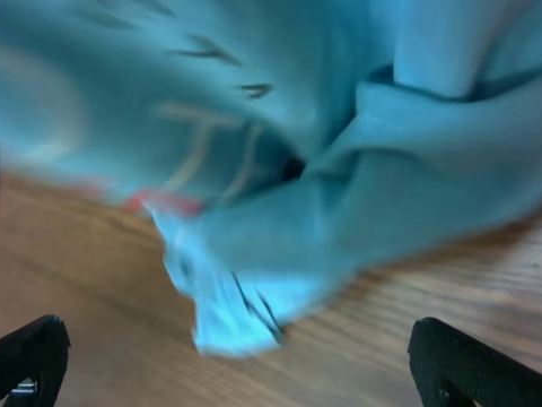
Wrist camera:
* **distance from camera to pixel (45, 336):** 8.0 centimeters
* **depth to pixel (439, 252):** 19.7 centimeters
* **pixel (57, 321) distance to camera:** 8.7 centimeters
